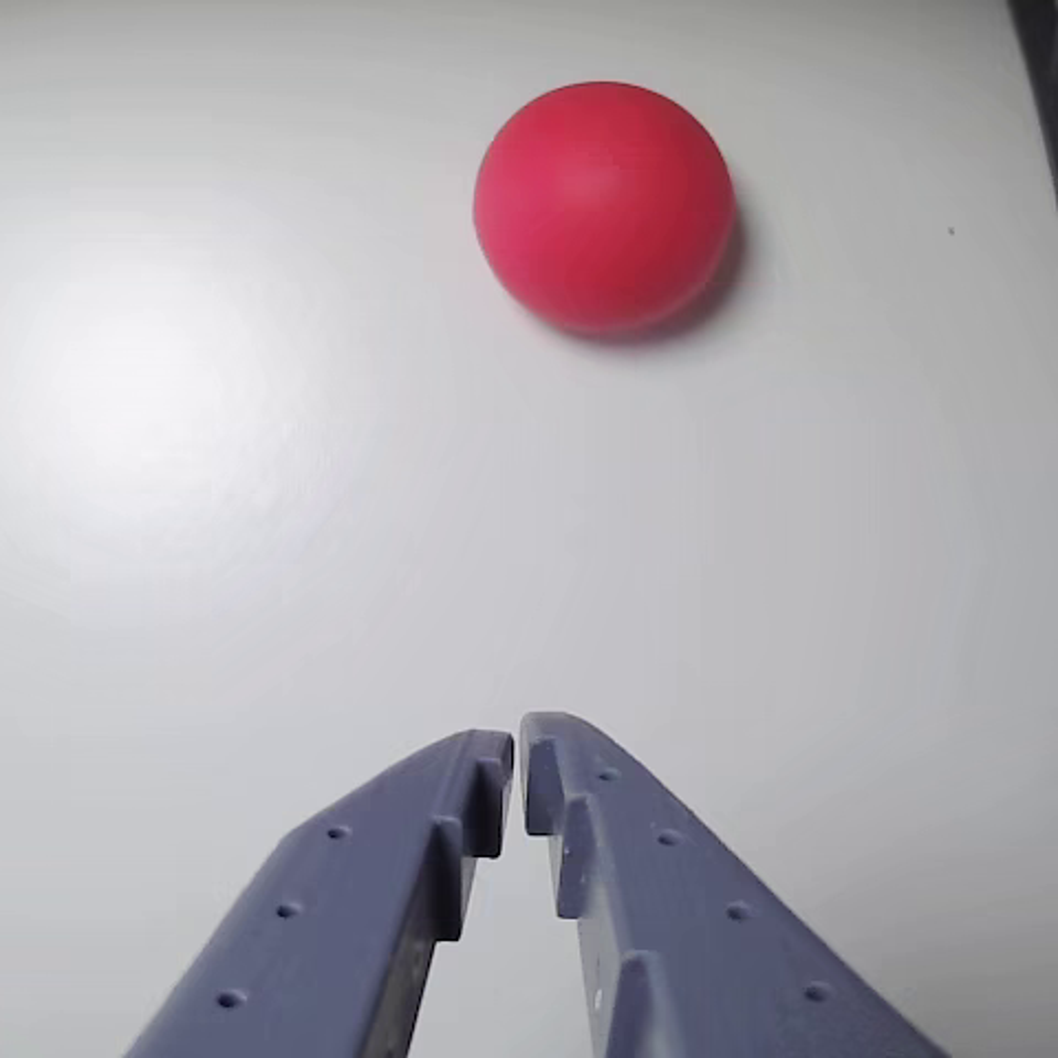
**Question:** From this photo, how wide is the red ball near (x=605, y=197)?
**Answer:** 2.3 in

**Question:** What's the camera depth reading for the red ball near (x=605, y=197)?
**Answer:** 9.7 in

